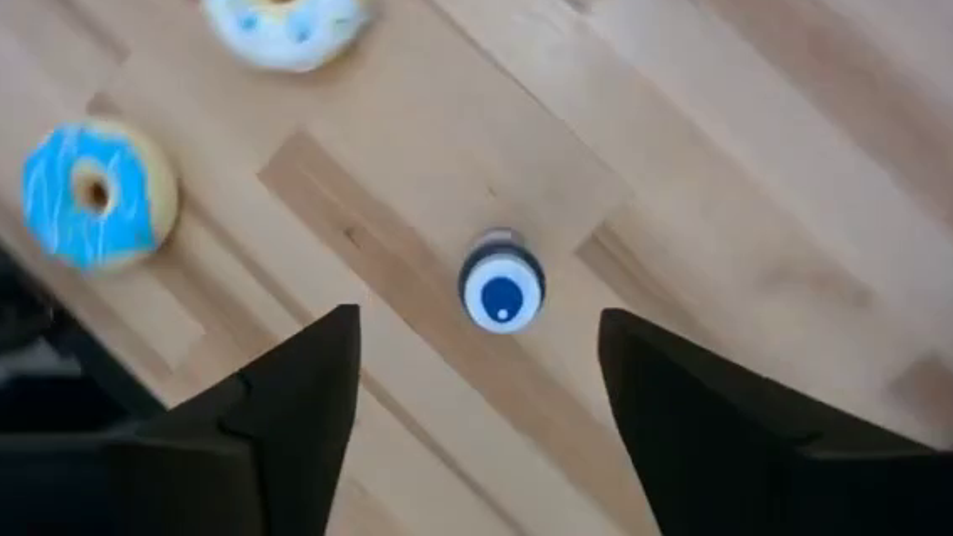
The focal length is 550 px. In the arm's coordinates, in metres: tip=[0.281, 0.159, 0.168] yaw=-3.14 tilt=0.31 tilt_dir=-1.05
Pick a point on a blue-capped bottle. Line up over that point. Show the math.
Blue-capped bottle: pixel (500, 294)
Where the gripper would land: (500, 266)
Offset right in the image ≈ 0.000 m
Offset up in the image ≈ -0.010 m
Image right, in the arm's axes = (cos(yaw), sin(yaw)) = (cos(-3.14), sin(-3.14)) = (-1.000, -0.002)
Image up, in the arm's axes = (-sin(yaw), cos(yaw)) = (0.002, -1.000)
Move = offset right · image right + offset up · image up = 0.000 · (-1.000, -0.002) + (-0.010) · (0.002, -1.000) = (0.000, 0.010) m
New position = tip + move = (0.281, 0.159) + (0.000, 0.010) = (0.281, 0.169) m
Distance to move = √(0.000² + 0.010²) = 0.010 m
Lined up before the move (within 0.02 m)? 0.010 < 0.02, so yes
